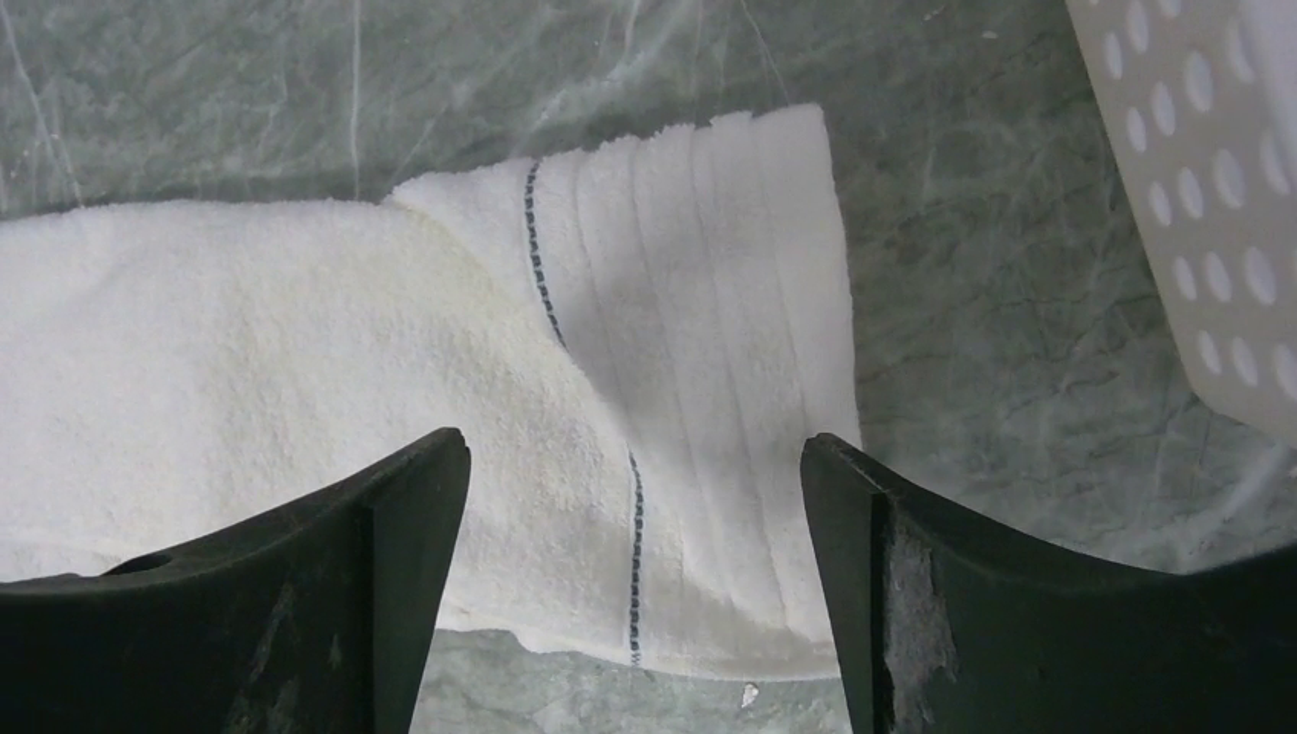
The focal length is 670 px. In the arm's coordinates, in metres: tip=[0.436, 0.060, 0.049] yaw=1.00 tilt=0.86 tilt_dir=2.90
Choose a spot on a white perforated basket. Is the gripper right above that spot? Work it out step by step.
White perforated basket: at (1190, 60)
Spot straight below the gripper: (673, 429)
Error right in the image: about 0.095 m
Error up in the image: about 0.067 m
Image right, in the arm's axes = (cos(yaw), sin(yaw)) = (cos(1.00), sin(1.00)) = (0.540, 0.841)
Image up, in the arm's axes = (-sin(yaw), cos(yaw)) = (-0.841, 0.540)
Move = error right * image right + error up * image up = 0.095 * (0.540, 0.841) + 0.067 * (-0.841, 0.540) = (-0.005, 0.116) m
New position = tip + move = (0.436, 0.060) + (-0.005, 0.116) = (0.431, 0.176) m
Length of the move = sqrt((-0.005)^2 + 0.116^2) = 0.116 m
Lined up (within 0.02 m)? 0.116 >= 0.02, so no
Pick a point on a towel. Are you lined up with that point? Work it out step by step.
Towel: at (583, 305)
Spot straight below the gripper: (673, 429)
Error right in the image: about -0.022 m
Error up in the image: about 0.032 m
Image right, in the arm's axes = (cos(yaw), sin(yaw)) = (cos(1.00), sin(1.00)) = (0.540, 0.841)
Image up, in the arm's axes = (-sin(yaw), cos(yaw)) = (-0.841, 0.540)
Move = error right * image right + error up * image up = -0.022 * (0.540, 0.841) + 0.032 * (-0.841, 0.540) = (-0.039, -0.001) m
New position = tip + move = (0.436, 0.060) + (-0.039, -0.001) = (0.397, 0.059) m
Length of the move = sqrt((-0.039)^2 + (-0.001)^2) = 0.039 m
Lined up (within 0.02 m)? 0.039 >= 0.02, so no
